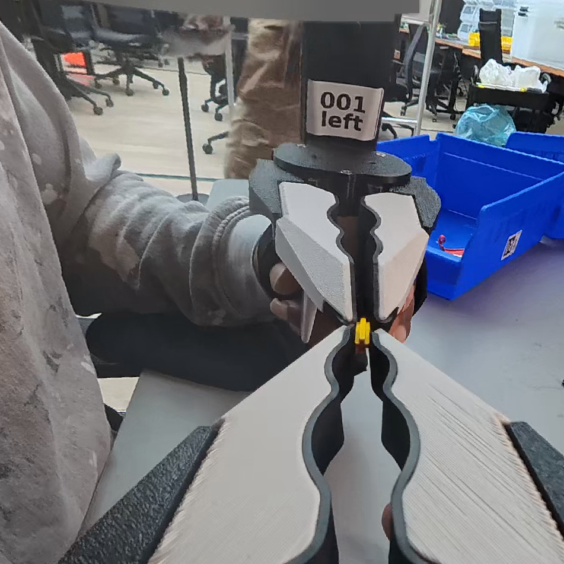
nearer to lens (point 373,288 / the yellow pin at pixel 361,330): the yellow pin at pixel 361,330
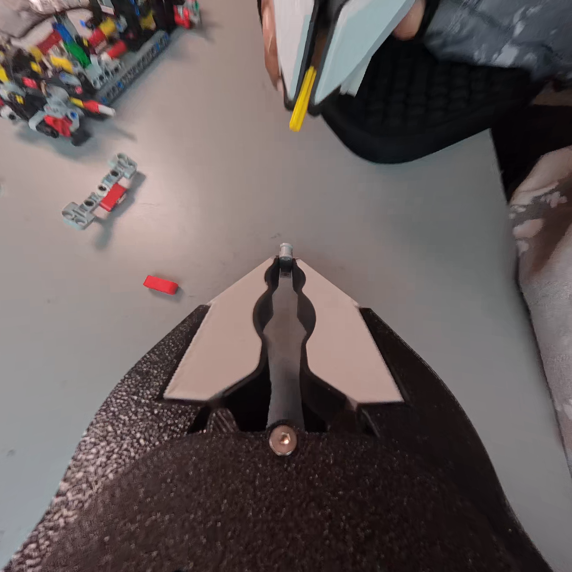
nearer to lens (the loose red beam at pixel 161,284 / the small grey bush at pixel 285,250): the small grey bush
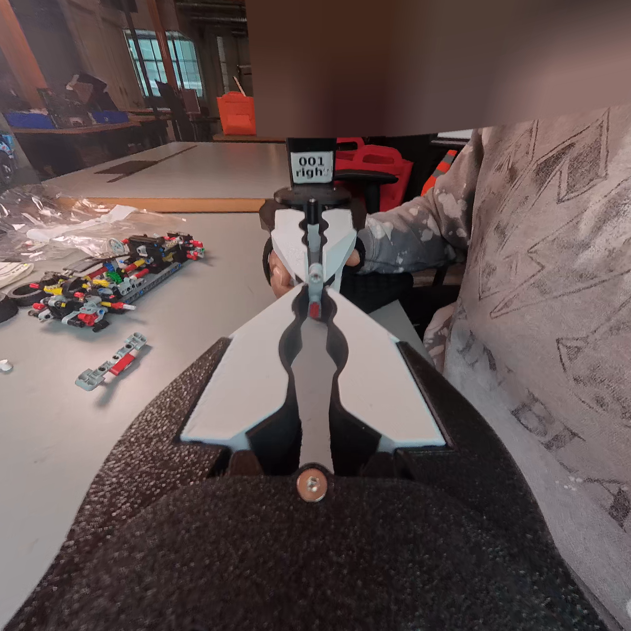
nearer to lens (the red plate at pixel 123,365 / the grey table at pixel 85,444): the grey table
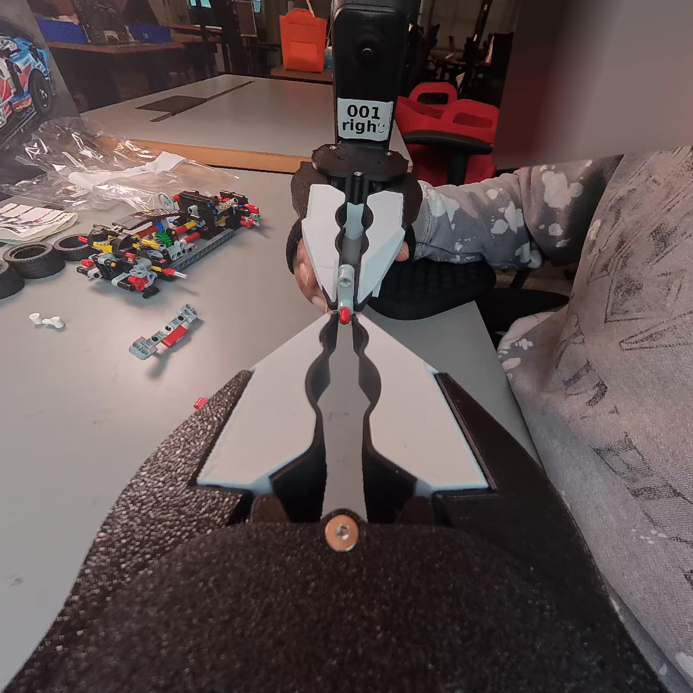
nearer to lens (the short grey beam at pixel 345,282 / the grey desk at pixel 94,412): the short grey beam
